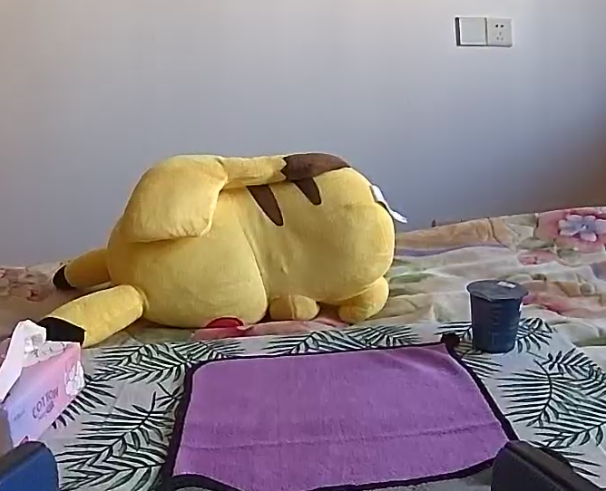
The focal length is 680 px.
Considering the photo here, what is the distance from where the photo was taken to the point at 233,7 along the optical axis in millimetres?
1747

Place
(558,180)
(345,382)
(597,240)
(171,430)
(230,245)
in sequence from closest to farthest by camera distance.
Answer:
(171,430) → (345,382) → (230,245) → (597,240) → (558,180)

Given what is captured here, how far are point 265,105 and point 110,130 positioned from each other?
0.432 metres

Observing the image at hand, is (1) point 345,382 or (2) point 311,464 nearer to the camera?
(2) point 311,464

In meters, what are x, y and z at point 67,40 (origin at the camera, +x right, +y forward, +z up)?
(-0.642, 1.726, 0.575)

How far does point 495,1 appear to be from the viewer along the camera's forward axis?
70.56 inches

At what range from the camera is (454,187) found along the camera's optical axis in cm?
191.1

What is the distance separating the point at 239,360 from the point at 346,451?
216 millimetres

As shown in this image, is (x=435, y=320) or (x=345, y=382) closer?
(x=345, y=382)

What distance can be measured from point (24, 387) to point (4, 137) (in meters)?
1.444

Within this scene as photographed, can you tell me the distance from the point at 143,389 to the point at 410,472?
0.943 feet

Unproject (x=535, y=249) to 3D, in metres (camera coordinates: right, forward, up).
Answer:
(0.398, 1.111, -0.003)

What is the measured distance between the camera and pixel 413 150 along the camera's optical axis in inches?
73.92

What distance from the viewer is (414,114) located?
1.853 m

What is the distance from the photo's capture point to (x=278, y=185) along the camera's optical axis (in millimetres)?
888

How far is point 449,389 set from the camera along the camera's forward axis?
614mm

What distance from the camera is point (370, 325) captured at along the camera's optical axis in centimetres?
86.6
